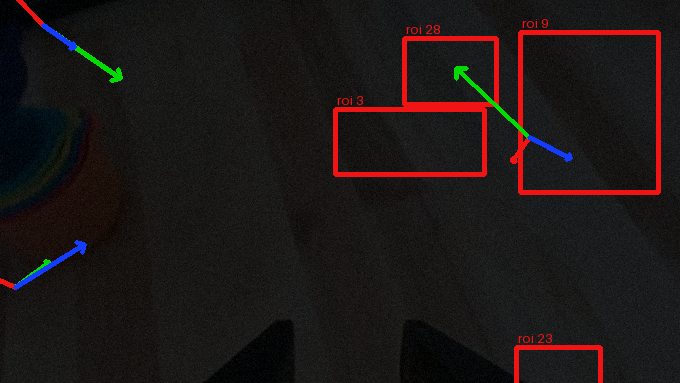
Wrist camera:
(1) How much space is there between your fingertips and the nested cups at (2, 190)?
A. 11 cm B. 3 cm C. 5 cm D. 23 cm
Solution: D. 23 cm
